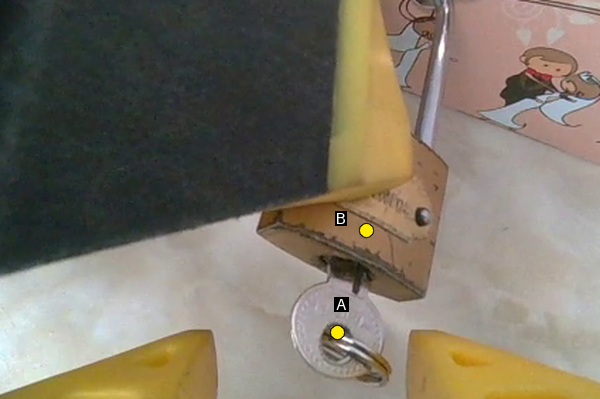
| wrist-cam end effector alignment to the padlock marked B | Right 0.008m and up 0.024m. |
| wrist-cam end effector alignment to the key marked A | Right 0.004m and up 0.008m. |
